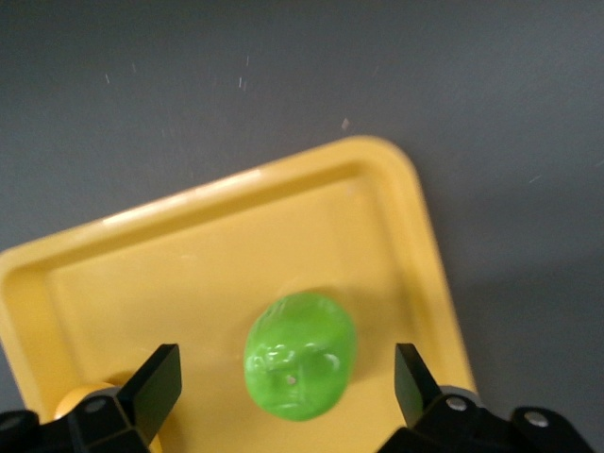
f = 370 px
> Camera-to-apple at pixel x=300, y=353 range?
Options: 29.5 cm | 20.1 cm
20.1 cm
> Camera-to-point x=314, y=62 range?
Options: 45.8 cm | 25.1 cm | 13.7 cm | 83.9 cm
25.1 cm
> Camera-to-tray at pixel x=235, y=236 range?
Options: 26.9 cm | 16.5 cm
26.9 cm
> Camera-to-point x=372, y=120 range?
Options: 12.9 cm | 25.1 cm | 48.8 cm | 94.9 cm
25.1 cm
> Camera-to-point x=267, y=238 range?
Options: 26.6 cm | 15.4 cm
26.6 cm
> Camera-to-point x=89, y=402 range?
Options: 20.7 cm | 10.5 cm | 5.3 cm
10.5 cm
